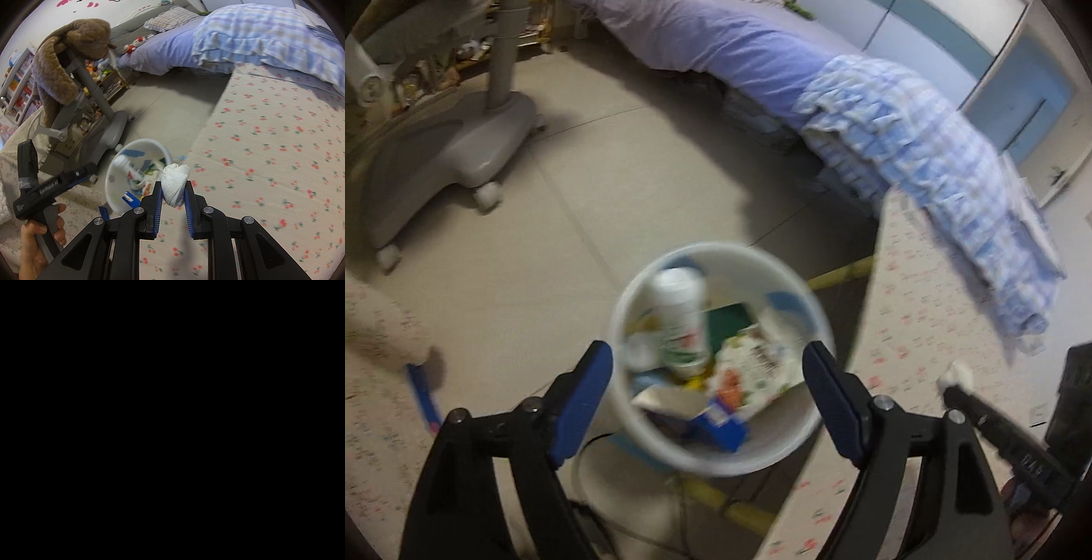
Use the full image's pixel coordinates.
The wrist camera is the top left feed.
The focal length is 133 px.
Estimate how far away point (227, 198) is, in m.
0.166
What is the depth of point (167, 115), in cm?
81.4
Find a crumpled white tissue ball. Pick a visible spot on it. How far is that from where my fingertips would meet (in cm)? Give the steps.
Where the fingertips would meet: pixel (174, 188), depth ≈ 12.9 cm
Crumpled white tissue ball: pixel (174, 183), depth ≈ 11.0 cm
Forward = object depth - fingertip depth = 11.0 - 12.9 = -1.9 cm
Right of the fingertips ≈ 0.0 cm
Down from the fingertips ≈ -1.0 cm
Straight-line distance = √(forward² + right² + down²) = √((-1.9)² + 0.0² + (-1.0)²) = 2.1 cm
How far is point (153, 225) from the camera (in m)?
0.068
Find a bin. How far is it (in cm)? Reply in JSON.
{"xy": [114, 189], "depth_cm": 30.8}
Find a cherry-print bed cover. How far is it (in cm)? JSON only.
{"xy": [269, 161], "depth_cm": 15.8}
